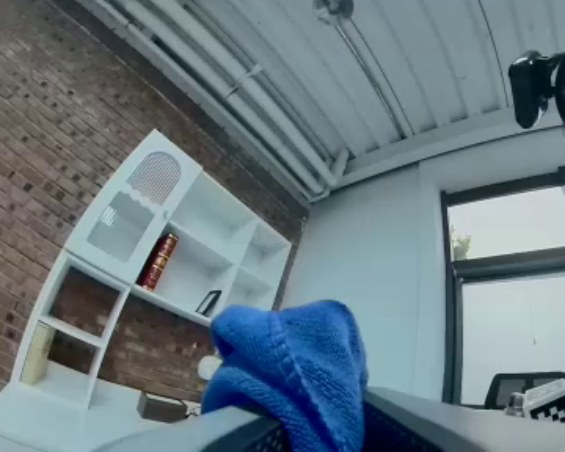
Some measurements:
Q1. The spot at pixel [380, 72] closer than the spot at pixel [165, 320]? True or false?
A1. False.

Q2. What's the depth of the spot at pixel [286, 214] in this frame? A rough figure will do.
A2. Approximately 208 centimetres.

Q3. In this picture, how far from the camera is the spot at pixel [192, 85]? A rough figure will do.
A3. Approximately 156 centimetres.

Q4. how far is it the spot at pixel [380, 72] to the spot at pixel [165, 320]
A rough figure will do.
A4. Approximately 205 centimetres.

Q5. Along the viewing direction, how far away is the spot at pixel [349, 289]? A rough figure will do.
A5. Approximately 140 centimetres.

